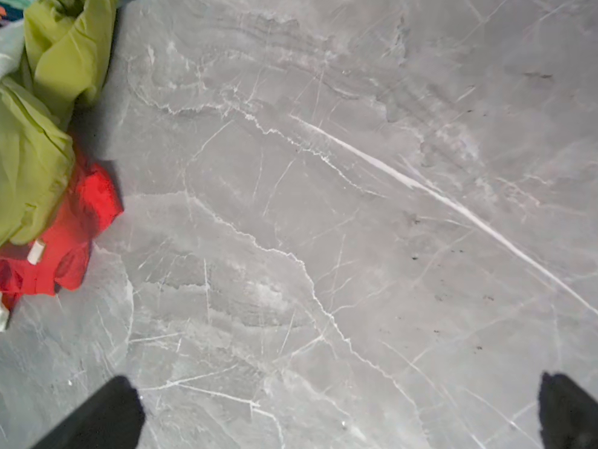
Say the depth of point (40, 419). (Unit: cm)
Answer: 47.6 centimeters
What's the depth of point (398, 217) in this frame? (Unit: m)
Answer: 0.275 meters
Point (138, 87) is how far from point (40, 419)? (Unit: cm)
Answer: 33.8 centimeters
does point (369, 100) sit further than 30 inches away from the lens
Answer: no
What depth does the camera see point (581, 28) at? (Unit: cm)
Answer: 21.8 centimeters
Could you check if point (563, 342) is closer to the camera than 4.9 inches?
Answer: no
